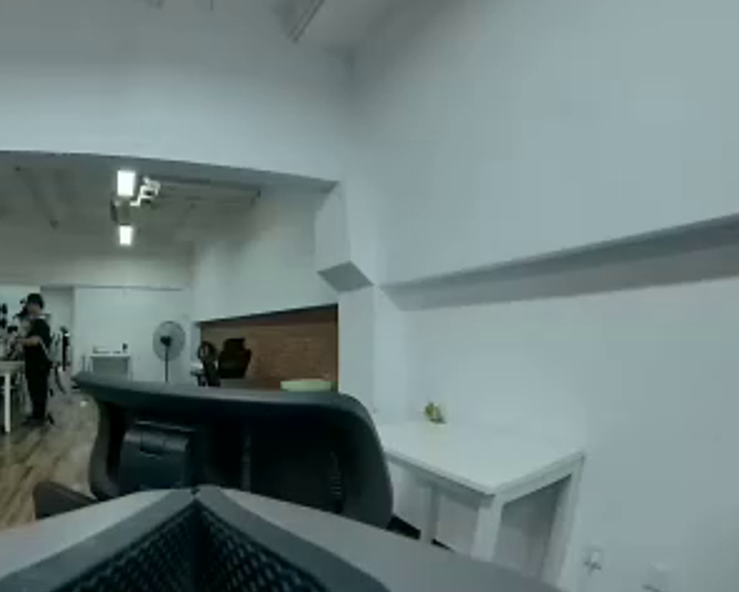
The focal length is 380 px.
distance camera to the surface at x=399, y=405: 2.4 m.
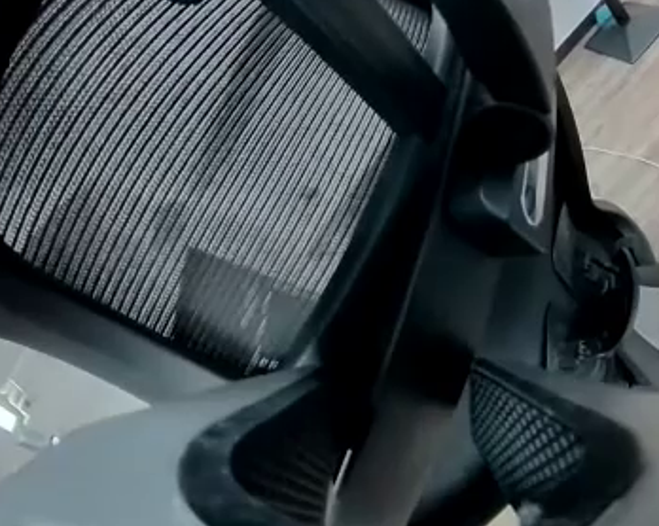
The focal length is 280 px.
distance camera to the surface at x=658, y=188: 0.6 m.
